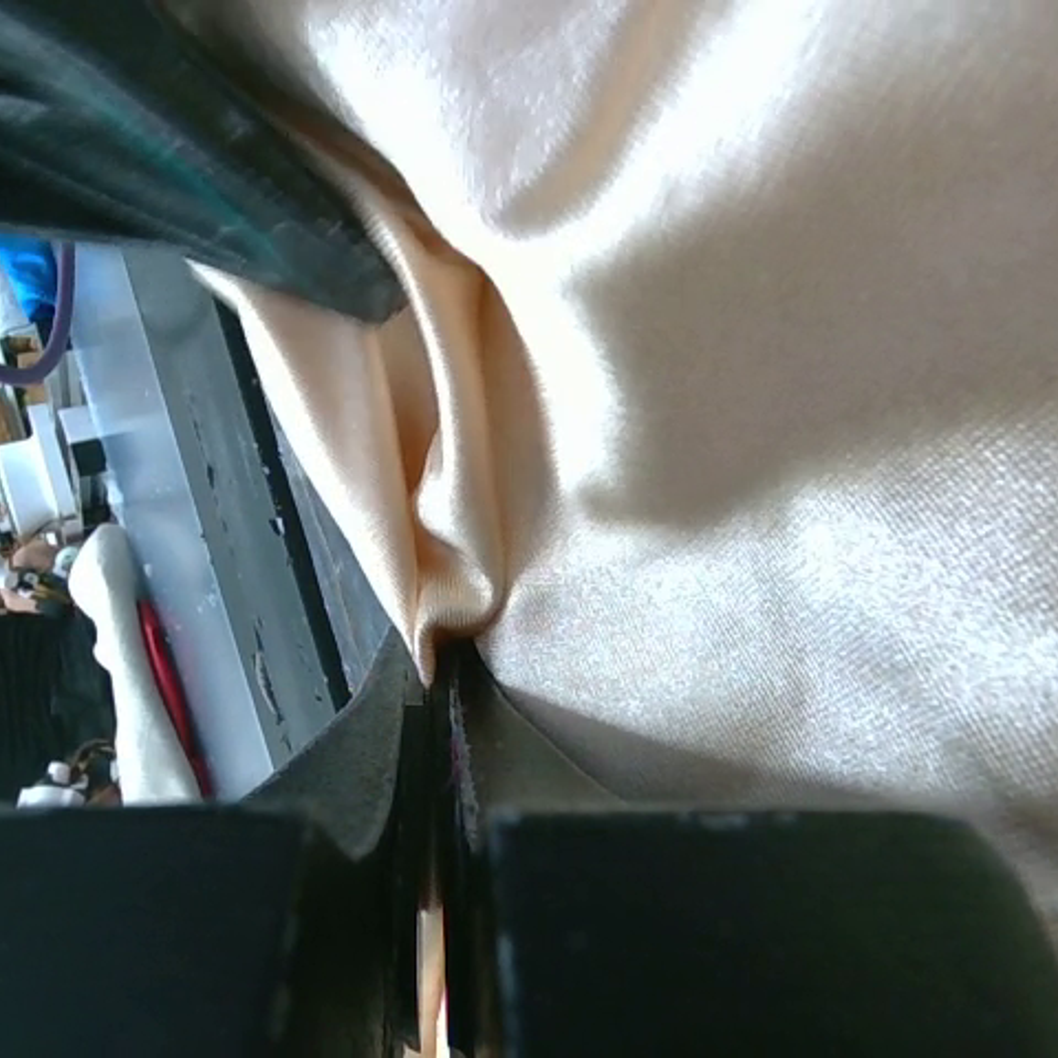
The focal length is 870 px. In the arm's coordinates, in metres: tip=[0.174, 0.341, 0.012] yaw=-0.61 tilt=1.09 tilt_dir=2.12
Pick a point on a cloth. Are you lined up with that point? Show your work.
Cloth: at (750, 419)
Spot straight below the gripper: (468, 639)
Offset right in the picture ~ 0.054 m
Offset up in the picture ~ 0.060 m
Picture right, in the arm's axes = (cos(yaw), sin(yaw)) = (cos(-0.61), sin(-0.61)) = (0.820, -0.573)
Picture up, in the arm's axes = (-sin(yaw), cos(yaw)) = (0.573, 0.820)
Move = offset right * picture right + offset up * picture up = 0.054 * (0.820, -0.573) + 0.060 * (0.573, 0.820) = (0.079, 0.018) m
Goal = tip + move = (0.174, 0.341) + (0.079, 0.018) = (0.253, 0.359) m
Length of the move = sqrt(0.079**2 + 0.018**2) = 0.081 m
Lined up (within 0.02 m)? 0.081 >= 0.02, so no
